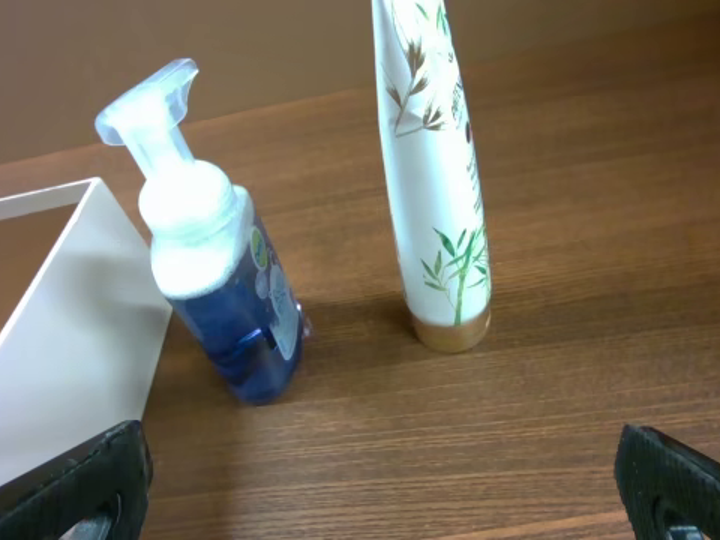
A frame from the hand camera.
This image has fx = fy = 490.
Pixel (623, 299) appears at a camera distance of 281 mm.
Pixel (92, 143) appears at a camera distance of 625 mm.
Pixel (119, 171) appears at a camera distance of 553 mm.
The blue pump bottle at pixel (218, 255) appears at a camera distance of 224 mm.
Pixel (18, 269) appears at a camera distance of 353 mm.
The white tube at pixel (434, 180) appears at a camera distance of 202 mm.
